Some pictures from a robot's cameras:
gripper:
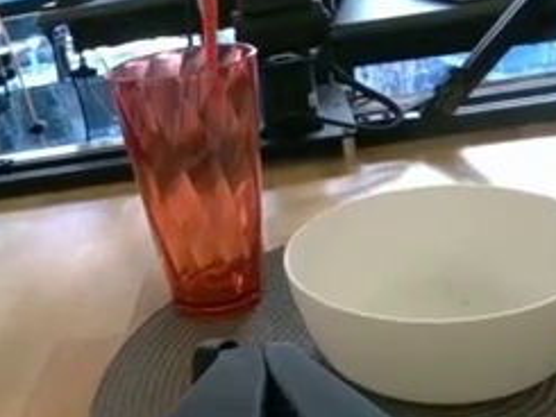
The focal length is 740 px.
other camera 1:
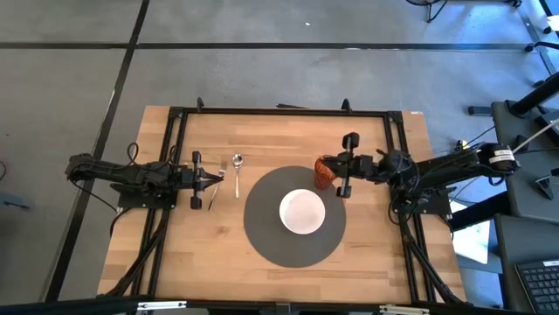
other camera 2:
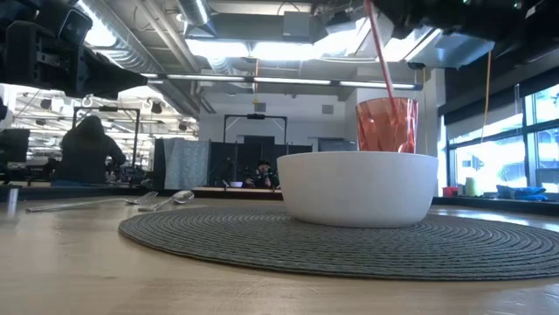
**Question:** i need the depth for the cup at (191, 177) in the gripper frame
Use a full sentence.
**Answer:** The z-distance from the camera to the cup at (191, 177) in the gripper frame is 43.8 centimetres.

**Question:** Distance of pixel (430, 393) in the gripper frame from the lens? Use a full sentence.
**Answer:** Seen from the camera, pixel (430, 393) in the gripper frame lies at a depth of 34.6 centimetres.

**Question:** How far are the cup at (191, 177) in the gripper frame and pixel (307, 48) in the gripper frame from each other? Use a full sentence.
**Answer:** The Euclidean distance from the cup at (191, 177) in the gripper frame to pixel (307, 48) in the gripper frame measures 32.0 centimetres.

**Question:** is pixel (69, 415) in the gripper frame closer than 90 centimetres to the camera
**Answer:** Yes

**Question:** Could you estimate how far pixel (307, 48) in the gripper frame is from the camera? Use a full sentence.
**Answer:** The camera depth at pixel (307, 48) in the gripper frame is 71.9 centimetres.

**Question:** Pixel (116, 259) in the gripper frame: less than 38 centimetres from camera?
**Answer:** No

